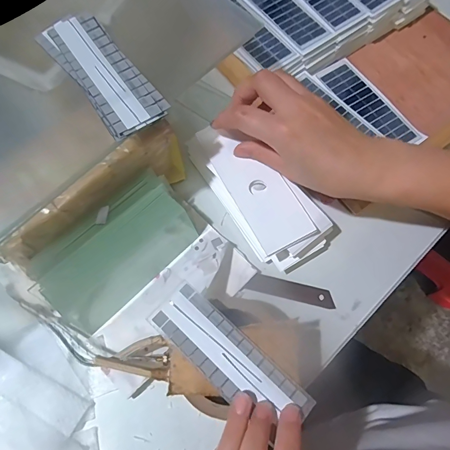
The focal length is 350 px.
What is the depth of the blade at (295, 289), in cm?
34.0
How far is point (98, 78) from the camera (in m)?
0.28
